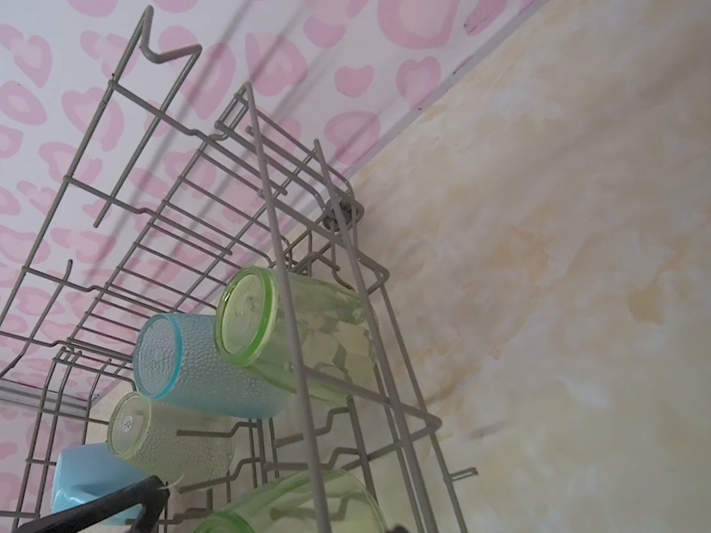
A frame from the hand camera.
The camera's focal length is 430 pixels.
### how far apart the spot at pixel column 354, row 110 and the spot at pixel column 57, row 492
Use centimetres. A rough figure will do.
47 cm

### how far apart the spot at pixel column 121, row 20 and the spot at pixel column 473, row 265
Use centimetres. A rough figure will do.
35 cm

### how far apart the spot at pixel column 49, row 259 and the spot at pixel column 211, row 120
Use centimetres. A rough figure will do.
31 cm

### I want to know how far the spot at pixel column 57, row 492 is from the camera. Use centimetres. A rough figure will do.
34 cm

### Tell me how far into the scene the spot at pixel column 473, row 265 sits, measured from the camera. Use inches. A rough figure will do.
13 in

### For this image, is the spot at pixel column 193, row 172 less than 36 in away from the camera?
Yes

